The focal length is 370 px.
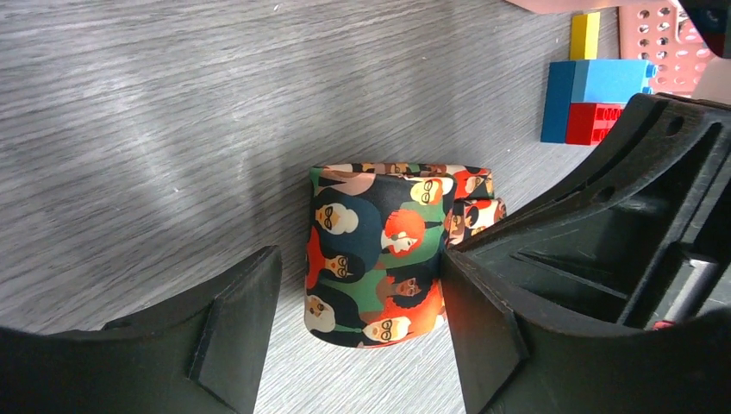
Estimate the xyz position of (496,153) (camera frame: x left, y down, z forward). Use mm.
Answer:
(-95, -39, 268)

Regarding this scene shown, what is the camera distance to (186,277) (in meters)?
0.139

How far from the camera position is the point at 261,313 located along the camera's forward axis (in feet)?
0.401

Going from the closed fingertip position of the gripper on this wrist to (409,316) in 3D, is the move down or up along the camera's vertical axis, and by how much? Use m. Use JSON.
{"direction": "down", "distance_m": 0.024}

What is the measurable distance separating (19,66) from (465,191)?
20.5 centimetres

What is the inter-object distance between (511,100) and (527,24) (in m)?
0.054

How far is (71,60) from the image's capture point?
10.5 cm

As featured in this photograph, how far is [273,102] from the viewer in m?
0.148

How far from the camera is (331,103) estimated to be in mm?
167

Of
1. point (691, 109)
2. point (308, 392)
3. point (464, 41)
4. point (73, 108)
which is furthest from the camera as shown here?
point (464, 41)

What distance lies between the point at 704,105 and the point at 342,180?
138 mm

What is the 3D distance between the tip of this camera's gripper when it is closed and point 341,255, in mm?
16

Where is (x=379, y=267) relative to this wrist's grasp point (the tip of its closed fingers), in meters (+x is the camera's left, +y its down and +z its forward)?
(-0.008, 0.003, -0.015)

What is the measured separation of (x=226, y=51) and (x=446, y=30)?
12.9cm

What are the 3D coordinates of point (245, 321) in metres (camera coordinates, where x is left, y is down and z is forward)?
(0.035, 0.033, 0.107)

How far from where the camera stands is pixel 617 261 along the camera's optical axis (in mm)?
160

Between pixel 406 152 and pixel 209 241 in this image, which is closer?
pixel 209 241

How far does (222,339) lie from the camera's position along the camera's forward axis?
0.090 meters

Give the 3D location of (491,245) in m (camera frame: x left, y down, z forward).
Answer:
(-0.058, 0.017, 0.172)

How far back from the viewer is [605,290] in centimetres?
15.7

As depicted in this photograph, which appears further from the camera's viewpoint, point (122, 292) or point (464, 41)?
point (464, 41)

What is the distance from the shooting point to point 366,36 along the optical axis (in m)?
0.172

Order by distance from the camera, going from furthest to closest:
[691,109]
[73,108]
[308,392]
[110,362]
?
[308,392] > [691,109] > [73,108] > [110,362]

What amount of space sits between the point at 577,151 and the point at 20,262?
415mm

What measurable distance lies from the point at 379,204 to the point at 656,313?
11.7 centimetres

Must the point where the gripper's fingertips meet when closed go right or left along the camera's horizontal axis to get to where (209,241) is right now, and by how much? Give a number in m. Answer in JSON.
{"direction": "left", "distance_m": 0.057}

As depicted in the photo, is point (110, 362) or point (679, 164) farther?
point (679, 164)
